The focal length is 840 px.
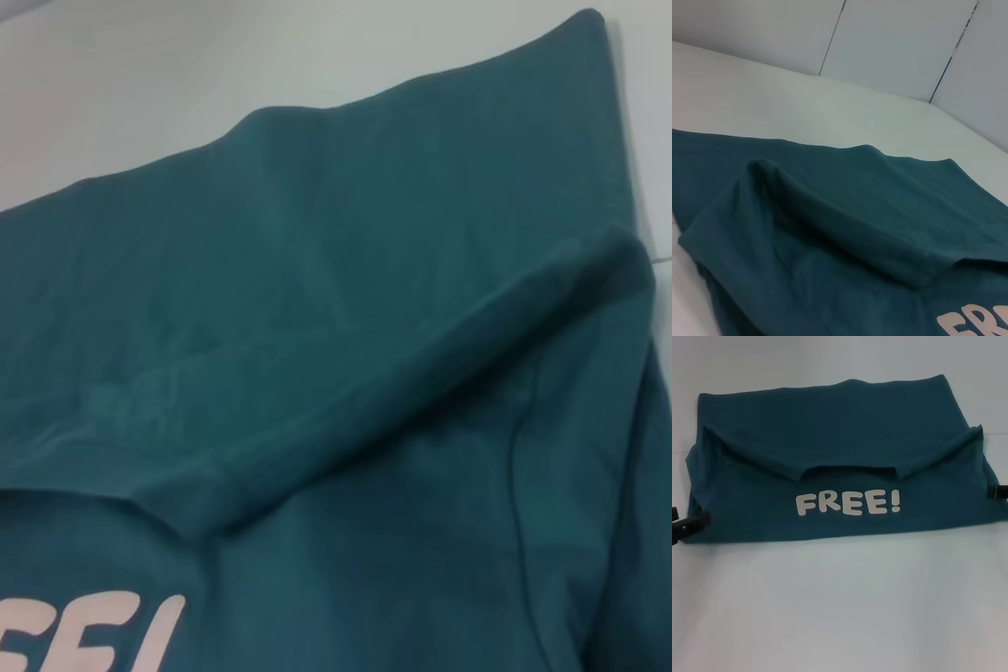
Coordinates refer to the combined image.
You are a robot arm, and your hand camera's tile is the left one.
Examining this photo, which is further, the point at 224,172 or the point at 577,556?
the point at 224,172

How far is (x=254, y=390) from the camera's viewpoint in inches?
14.92

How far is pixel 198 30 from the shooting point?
0.727 metres

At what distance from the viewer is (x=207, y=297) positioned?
44.6 cm

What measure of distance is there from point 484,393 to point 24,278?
345 mm

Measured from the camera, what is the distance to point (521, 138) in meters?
0.423

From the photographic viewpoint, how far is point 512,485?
0.285 m

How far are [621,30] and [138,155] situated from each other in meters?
0.329

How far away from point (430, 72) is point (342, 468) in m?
0.288

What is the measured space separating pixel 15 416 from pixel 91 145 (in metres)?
0.275

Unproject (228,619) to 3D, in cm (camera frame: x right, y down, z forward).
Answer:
(-3.7, 9.9, 30.0)

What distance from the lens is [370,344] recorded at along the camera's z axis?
1.203 ft

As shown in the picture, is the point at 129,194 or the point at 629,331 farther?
the point at 129,194

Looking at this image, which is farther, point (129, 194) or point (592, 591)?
point (129, 194)

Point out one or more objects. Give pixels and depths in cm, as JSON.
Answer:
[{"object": "shirt", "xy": [335, 348], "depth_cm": 37.5}]

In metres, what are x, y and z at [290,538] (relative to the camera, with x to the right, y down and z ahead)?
(-0.017, 0.074, 0.312)

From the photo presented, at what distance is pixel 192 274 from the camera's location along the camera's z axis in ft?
1.534

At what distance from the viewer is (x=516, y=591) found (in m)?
0.258
